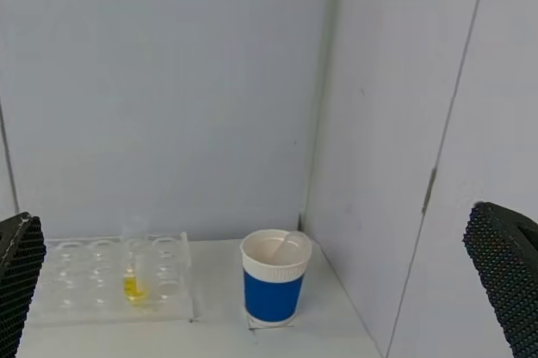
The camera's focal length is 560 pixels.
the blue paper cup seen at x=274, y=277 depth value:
0.594 meters
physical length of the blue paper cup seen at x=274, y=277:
0.110 meters
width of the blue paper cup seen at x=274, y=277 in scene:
0.062 meters
